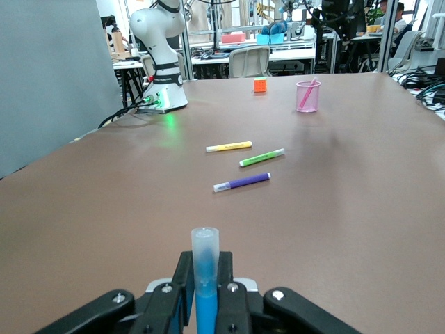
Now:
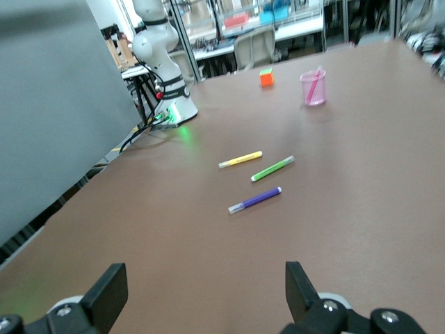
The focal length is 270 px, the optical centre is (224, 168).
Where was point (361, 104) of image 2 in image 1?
[351, 116]
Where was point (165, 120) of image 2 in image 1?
[153, 103]
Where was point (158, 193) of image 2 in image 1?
[136, 166]
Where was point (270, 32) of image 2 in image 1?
[265, 50]
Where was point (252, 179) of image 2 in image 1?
[241, 164]
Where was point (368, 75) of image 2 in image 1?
[358, 96]
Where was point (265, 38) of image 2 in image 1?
[260, 55]
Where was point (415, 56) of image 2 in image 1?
[401, 87]
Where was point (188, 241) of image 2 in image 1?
[165, 212]
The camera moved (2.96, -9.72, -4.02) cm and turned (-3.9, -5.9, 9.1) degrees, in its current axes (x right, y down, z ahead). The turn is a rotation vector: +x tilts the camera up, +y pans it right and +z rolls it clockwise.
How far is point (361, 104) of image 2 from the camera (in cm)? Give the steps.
In image 1: (351, 116)
Lens distortion: small
Without the rotation = (351, 116) rotated by (3.9, 5.9, -9.1) degrees = (377, 70)
Disparity in y = 70 - 104 = -34 px
Pixels from centre = 70 - 168 = -98 px
Depth = (focal length × move down - pixels from centre × move ahead) / disparity = (270 × (-9.72) - (-98) × (-4.02)) / (-34) = (-2624.4 - 393.96) / (-34) = -3018.36 / (-34) = 88.8 cm
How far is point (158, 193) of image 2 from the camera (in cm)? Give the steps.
In image 1: (136, 166)
Lens distortion: small
Without the rotation = (136, 166) rotated by (3.9, 5.9, -9.1) degrees = (165, 159)
Disparity in y = 159 - 193 = -34 px
Pixels from centre = 159 - 168 = -9 px
Depth = (focal length × move down - pixels from centre × move ahead) / disparity = (270 × (-9.72) - (-9) × (-4.02)) / (-34) = (-2624.4 - 36.18) / (-34) = -2660.58 / (-34) = 78.3 cm
